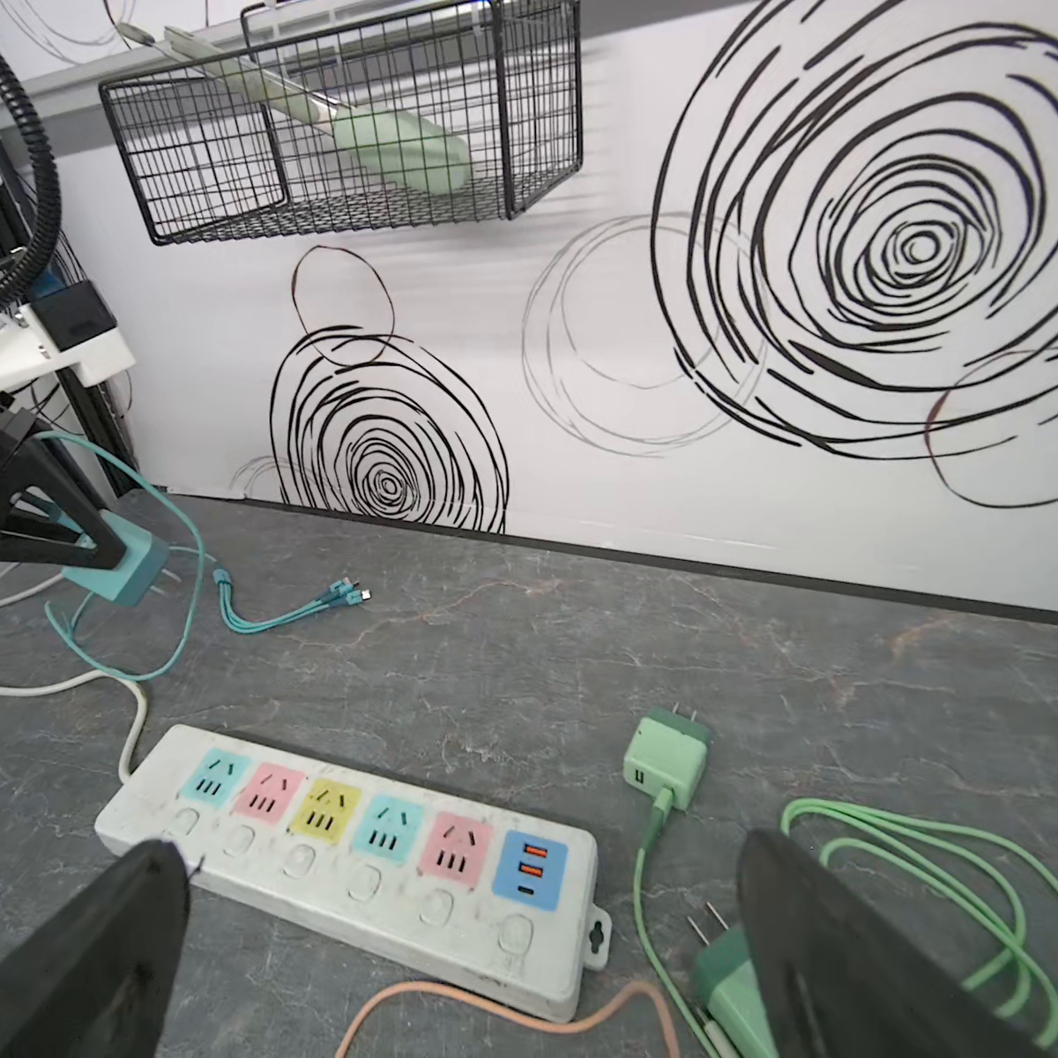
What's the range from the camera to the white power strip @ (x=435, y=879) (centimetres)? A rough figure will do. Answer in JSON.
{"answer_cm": 31}
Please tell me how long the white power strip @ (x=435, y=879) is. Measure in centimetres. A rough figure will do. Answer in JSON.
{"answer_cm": 31}
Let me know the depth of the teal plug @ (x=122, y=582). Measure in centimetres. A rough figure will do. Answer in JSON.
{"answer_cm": 36}
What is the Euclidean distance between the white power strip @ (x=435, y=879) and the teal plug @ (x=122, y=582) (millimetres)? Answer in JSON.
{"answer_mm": 245}
